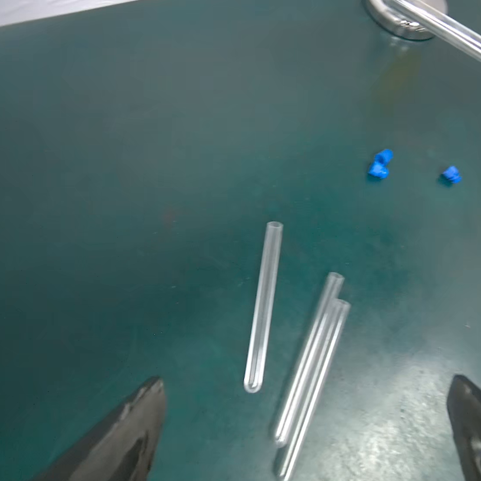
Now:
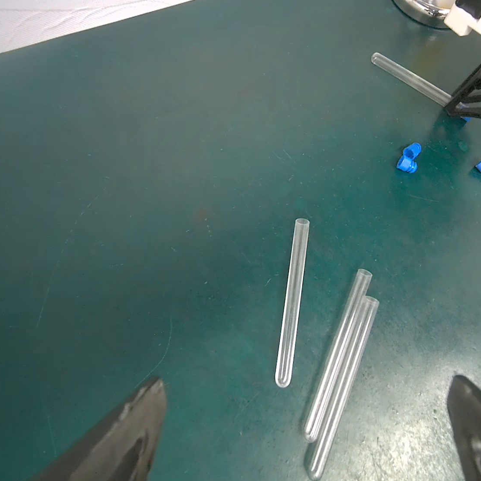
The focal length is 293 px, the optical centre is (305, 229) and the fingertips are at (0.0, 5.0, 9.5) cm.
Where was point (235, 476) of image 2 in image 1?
out of view
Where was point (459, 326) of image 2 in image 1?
[425, 328]
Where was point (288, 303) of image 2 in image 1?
[259, 307]
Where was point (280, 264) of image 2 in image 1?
[252, 268]
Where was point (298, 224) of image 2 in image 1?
[271, 227]
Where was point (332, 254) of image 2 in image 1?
[303, 258]
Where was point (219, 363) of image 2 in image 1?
[187, 370]
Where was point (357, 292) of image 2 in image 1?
[329, 295]
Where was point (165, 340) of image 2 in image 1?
[129, 348]
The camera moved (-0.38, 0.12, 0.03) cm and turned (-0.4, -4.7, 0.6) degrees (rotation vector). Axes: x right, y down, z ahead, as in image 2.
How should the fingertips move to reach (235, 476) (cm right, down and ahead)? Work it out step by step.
Same point in image 1: out of view, so can't triangulate
Depth ~ 23.7 cm
Right of the camera ~ -5.7 cm
Down from the camera ~ 18.8 cm
Offset = (right, down, depth) - fingertips = (-5.7, 18.8, 23.7) - (0.0, 5.0, 9.5) = (-5.7, 13.8, 14.2) cm
Between the fingers? no
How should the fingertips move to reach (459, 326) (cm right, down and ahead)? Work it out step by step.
Same point in image 1: (425, 328)
Lens distortion: small
Without the rotation = (425, 328) rotated by (0.4, 4.7, -0.6) degrees = (455, 328)
Shift in x = 455 - 459 = -4 px, too small to triangulate
Depth ~ 30.3 cm
Right of the camera ~ 15.9 cm
Down from the camera ~ 9.5 cm
Offset = (right, down, depth) - fingertips = (15.9, 9.5, 30.3) - (0.0, 5.0, 9.5) = (15.9, 4.5, 20.8) cm
Between the fingers? no
